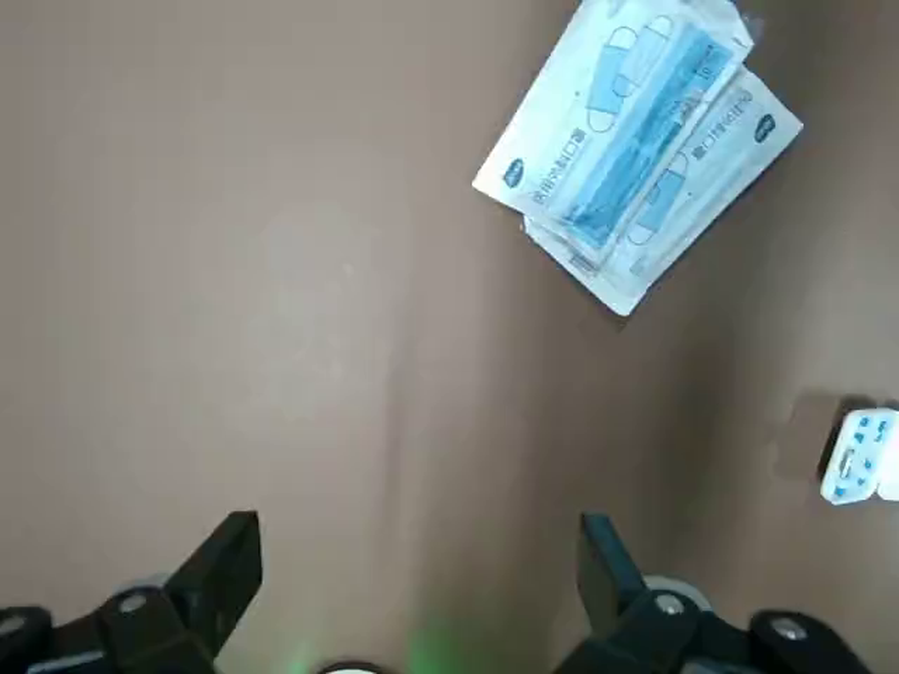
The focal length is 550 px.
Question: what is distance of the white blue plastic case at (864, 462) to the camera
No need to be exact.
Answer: 61 cm from the camera.

